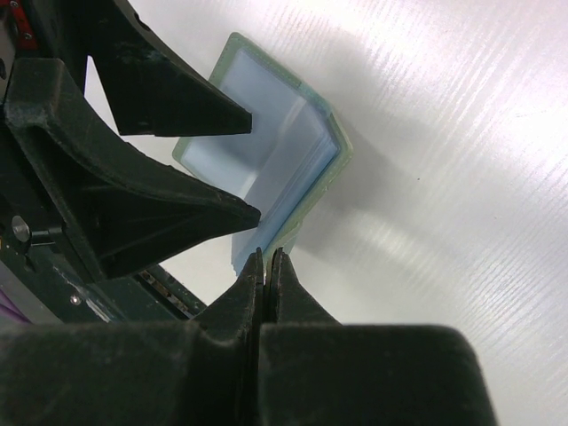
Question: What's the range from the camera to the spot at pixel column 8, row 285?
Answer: ~42.7 centimetres

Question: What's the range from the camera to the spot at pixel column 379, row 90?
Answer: ~20.1 centimetres

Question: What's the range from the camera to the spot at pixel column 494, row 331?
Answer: ~20.2 centimetres

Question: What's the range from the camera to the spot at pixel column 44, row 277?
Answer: ~38.7 centimetres

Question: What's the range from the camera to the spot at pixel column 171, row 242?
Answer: ~16.7 centimetres

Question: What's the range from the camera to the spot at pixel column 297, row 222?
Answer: ~16.5 centimetres

